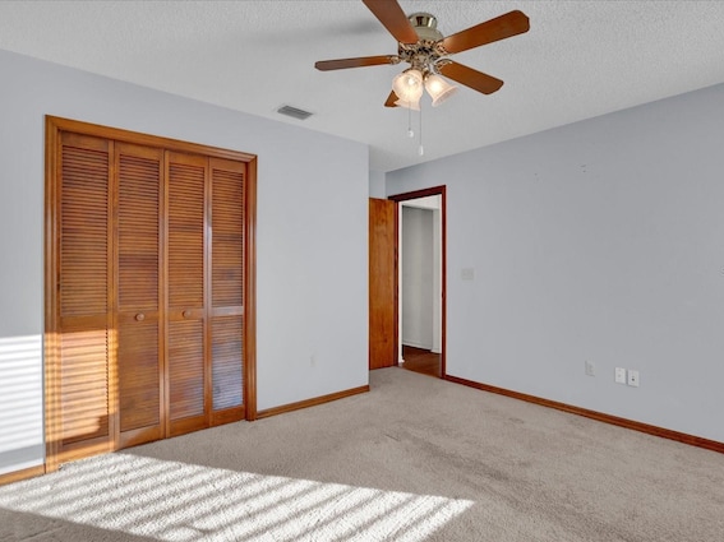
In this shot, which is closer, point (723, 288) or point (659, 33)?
point (659, 33)

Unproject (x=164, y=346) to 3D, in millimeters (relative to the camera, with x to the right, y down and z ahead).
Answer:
(-1439, 547, 2961)

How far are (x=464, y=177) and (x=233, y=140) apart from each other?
98.3 inches

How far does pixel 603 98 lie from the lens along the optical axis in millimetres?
3109

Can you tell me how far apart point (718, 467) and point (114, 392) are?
13.0 feet

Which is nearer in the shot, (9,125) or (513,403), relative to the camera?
(9,125)

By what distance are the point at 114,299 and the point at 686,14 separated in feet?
12.1

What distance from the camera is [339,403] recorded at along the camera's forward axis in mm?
3825

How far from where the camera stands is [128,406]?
111 inches

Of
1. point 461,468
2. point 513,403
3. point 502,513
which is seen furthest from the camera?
point 513,403

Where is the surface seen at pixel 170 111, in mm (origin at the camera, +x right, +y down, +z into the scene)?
(-1400, -1166, 2977)

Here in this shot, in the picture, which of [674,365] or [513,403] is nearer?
[674,365]

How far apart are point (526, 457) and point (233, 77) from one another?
3223 millimetres

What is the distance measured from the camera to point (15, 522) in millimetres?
2003

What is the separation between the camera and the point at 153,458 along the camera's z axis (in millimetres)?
2673

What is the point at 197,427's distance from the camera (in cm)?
312

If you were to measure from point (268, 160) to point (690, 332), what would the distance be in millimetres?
3515

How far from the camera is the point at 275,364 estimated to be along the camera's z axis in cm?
351

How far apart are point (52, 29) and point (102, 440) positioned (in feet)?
8.16

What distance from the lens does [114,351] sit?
2.75 metres

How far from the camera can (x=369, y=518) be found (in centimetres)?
206

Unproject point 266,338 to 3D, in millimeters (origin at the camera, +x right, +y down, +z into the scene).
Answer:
(-812, 573, 3453)

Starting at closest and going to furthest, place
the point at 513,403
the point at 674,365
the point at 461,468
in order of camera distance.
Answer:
the point at 461,468 → the point at 674,365 → the point at 513,403
